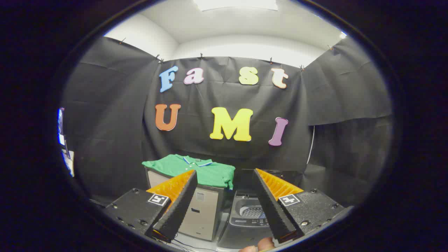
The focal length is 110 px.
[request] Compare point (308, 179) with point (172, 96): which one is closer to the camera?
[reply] point (308, 179)
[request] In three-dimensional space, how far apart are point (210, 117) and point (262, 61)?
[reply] around 34.3 in
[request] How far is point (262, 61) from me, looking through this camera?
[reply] around 37.5 in
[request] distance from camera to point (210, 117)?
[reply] around 38.3 in
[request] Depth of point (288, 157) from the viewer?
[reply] around 34.5 in
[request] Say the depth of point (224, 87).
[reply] around 38.2 in
